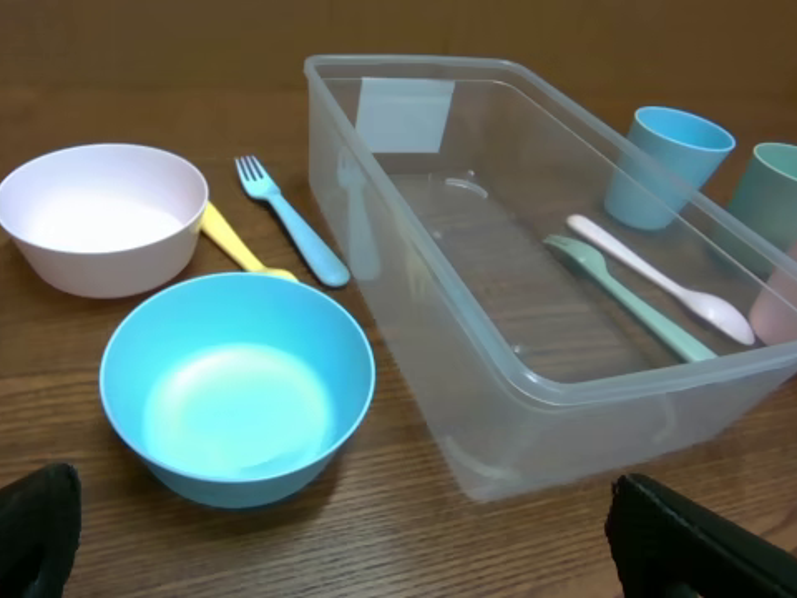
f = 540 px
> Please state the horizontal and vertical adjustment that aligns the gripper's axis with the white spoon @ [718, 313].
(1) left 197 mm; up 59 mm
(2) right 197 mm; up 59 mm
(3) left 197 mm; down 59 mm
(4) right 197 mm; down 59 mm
(4) right 197 mm; down 59 mm
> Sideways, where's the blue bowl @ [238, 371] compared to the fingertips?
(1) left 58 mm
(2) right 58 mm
(1) left 58 mm
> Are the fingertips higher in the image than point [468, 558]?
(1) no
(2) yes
(2) yes
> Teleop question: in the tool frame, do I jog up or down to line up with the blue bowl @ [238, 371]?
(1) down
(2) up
(1) down
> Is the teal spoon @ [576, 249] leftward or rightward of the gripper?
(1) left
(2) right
(2) right
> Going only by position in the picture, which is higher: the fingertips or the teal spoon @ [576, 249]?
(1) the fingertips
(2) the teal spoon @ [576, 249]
(2) the teal spoon @ [576, 249]
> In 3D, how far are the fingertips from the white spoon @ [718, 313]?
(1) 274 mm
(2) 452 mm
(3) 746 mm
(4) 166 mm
(1) 274 mm
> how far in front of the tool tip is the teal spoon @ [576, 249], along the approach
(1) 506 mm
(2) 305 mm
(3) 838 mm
(2) 305 mm
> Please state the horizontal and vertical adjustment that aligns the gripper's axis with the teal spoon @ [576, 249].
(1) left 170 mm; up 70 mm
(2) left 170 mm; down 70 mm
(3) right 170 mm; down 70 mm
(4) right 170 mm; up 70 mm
(3) right 170 mm; down 70 mm
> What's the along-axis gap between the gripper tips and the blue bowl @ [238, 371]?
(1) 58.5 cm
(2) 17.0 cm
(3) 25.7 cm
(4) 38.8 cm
(2) 17.0 cm
